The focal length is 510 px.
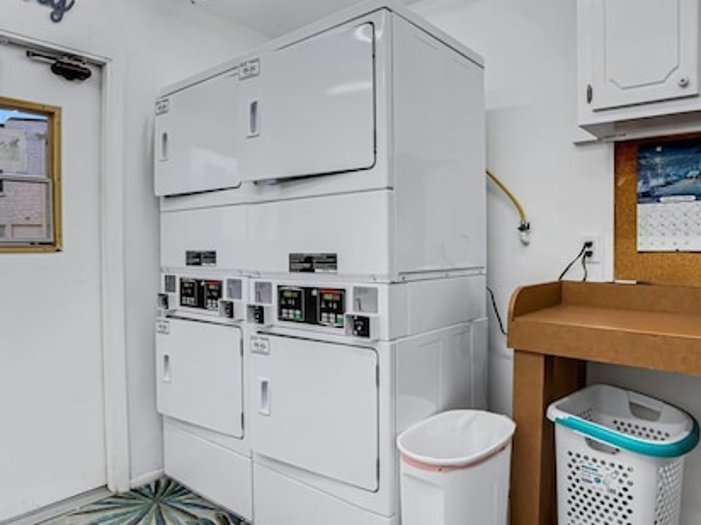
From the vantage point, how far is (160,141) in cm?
270

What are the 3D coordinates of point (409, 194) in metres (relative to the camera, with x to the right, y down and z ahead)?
(0.22, -0.25, 1.91)

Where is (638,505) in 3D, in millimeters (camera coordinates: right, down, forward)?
(964, 814, 1742)

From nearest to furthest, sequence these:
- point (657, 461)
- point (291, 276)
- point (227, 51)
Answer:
point (657, 461)
point (291, 276)
point (227, 51)

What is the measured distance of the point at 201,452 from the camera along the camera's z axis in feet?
8.51

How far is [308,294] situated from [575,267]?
1274 mm

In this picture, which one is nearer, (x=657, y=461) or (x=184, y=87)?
(x=657, y=461)

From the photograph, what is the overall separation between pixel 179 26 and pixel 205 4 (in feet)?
0.69

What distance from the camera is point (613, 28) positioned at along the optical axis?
1.92 m

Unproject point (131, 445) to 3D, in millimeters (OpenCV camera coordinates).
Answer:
(-1181, 991, 2749)

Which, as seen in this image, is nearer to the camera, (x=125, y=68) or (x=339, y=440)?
(x=339, y=440)

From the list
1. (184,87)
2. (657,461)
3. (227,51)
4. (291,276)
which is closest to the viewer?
(657,461)

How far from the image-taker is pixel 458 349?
7.28ft

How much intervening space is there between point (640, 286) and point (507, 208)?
71cm

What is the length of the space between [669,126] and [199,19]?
2.53 meters

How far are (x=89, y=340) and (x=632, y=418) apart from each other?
2.59 meters

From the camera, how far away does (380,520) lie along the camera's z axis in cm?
186

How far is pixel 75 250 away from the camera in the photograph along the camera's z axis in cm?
258

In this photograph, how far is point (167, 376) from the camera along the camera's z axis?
2722 mm

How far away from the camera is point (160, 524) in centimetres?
240

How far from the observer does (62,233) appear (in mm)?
2519

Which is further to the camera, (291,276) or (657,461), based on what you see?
(291,276)

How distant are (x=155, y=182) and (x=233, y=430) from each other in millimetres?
1365
